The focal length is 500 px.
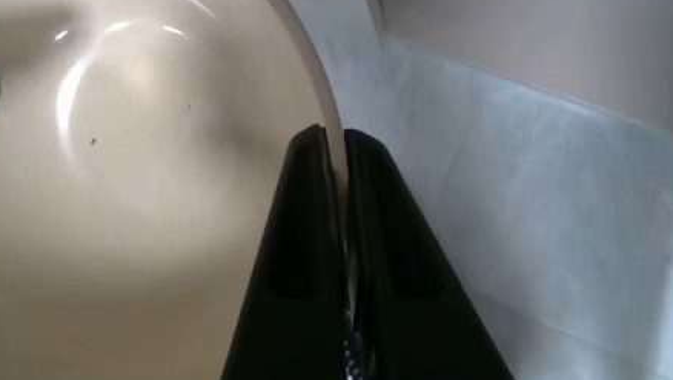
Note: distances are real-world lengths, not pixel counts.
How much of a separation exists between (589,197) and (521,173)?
85 millimetres

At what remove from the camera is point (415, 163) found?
0.689 m

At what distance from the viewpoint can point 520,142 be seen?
2.193 ft

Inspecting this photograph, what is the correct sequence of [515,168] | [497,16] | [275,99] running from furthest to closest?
[515,168], [497,16], [275,99]

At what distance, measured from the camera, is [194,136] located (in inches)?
6.84

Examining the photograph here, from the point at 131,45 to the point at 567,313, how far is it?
641 millimetres

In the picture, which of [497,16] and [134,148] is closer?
[134,148]

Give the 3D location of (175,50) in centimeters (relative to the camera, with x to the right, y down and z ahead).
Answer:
(-5.4, -4.7, 16.4)

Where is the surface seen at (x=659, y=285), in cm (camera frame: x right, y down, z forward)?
(38.9, 11.4, 64.5)

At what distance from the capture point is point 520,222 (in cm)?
66.9

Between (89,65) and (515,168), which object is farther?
(515,168)

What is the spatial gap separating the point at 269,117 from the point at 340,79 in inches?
22.24

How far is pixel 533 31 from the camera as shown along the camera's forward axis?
50.2 centimetres

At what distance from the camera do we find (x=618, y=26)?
491mm

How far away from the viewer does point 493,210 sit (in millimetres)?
674

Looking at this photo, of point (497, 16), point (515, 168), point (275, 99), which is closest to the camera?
point (275, 99)

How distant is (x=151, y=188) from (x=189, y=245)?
0.025m

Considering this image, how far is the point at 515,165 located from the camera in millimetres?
669

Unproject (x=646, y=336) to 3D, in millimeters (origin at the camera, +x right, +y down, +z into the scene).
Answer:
(373, 176, 648)

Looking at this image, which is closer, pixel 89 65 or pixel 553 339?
pixel 89 65

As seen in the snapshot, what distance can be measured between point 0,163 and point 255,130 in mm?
91

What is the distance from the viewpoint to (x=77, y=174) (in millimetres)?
179

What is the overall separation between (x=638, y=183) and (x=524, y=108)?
0.531 feet
